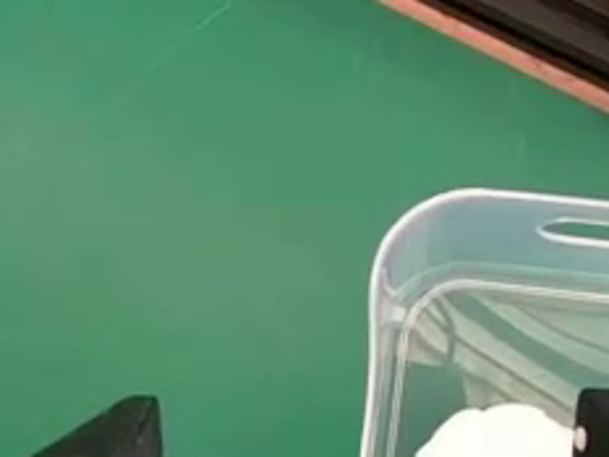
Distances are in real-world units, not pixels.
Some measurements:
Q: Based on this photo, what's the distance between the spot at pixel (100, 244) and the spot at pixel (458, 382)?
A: Around 0.126 m.
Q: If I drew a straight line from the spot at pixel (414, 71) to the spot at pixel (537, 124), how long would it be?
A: Around 0.043 m.
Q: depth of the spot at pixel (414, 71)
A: Around 0.286 m.
